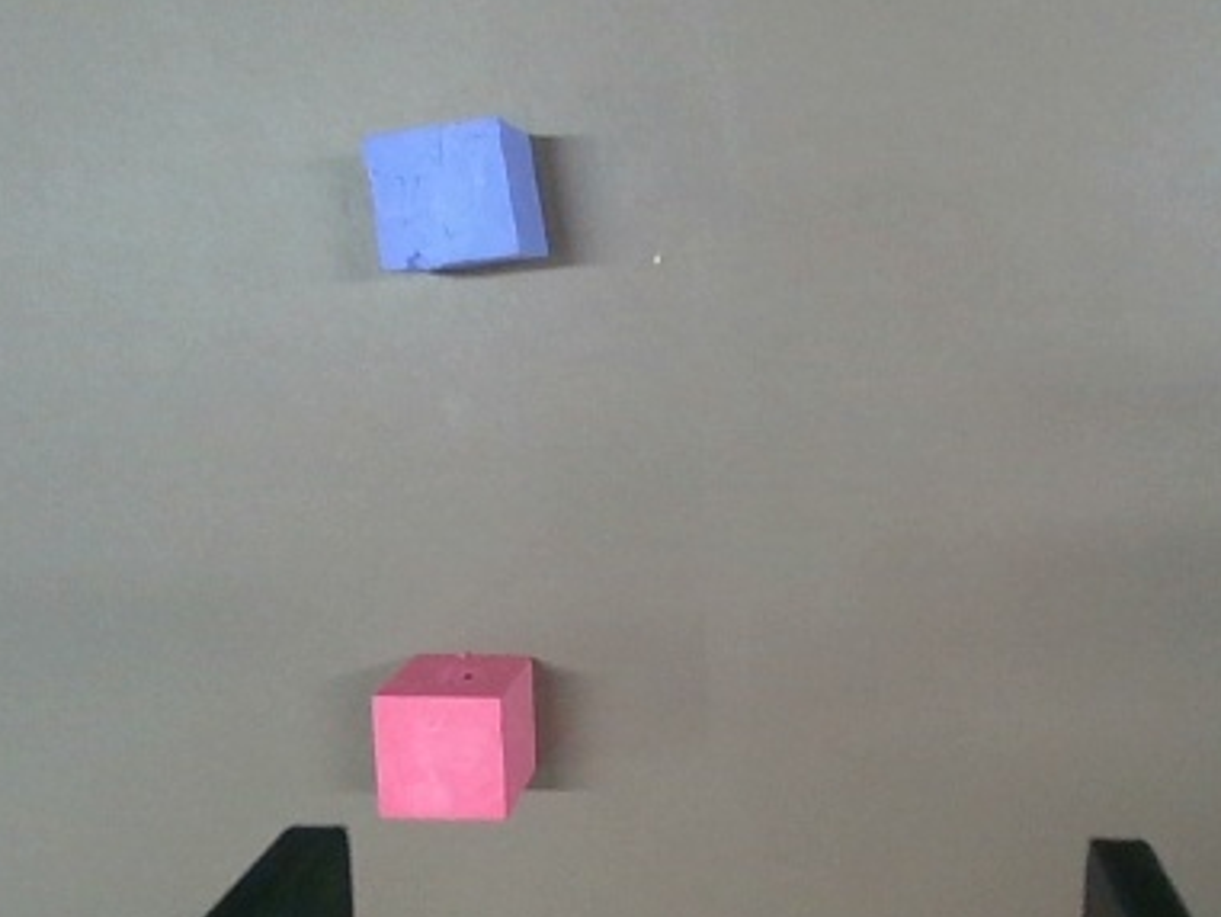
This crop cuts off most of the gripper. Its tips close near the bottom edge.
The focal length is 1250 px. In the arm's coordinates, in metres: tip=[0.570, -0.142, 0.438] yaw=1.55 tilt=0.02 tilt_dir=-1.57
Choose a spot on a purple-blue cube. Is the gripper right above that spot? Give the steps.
Purple-blue cube: pixel (456, 184)
Going straight down, the gripper lands at: (796, 483)
Offset right in the picture ≈ -0.142 m
Offset up in the picture ≈ 0.141 m
Picture right, in the arm's axes = (cos(yaw), sin(yaw)) = (cos(1.55), sin(1.55)) = (0.021, 1.000)
Picture up, in the arm's axes = (-sin(yaw), cos(yaw)) = (-1.000, 0.021)
Move = offset right * picture right + offset up * picture up = -0.142 * (0.021, 1.000) + 0.141 * (-1.000, 0.021) = (-0.144, -0.139) m
Goal = tip + move = (0.570, -0.142) + (-0.144, -0.139) = (0.426, -0.281) m
Distance to move = sqrt((-0.144)^2 + (-0.139)^2) = 0.200 m
Lined up (within 0.02 m)? 0.200 >= 0.02, so no
